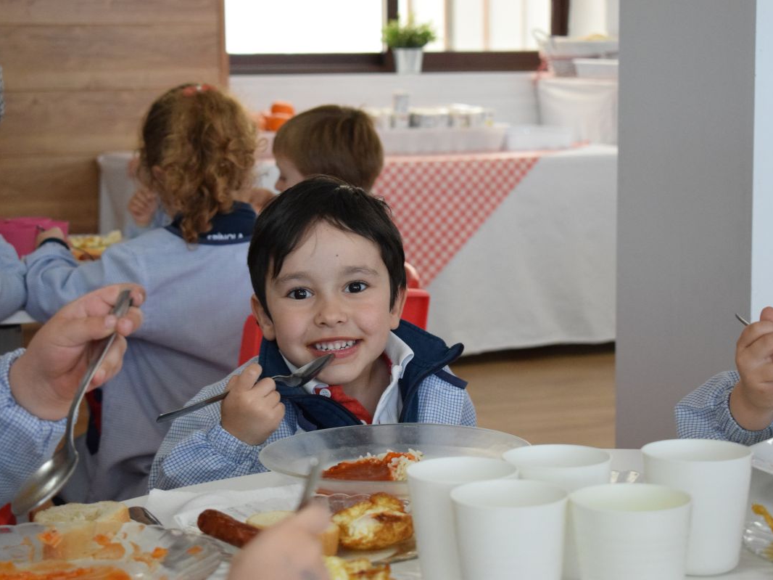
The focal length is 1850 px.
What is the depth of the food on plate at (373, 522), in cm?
136.2
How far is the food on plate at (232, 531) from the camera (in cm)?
136.8
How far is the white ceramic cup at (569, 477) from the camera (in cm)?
128.1
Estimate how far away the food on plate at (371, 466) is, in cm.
152.2
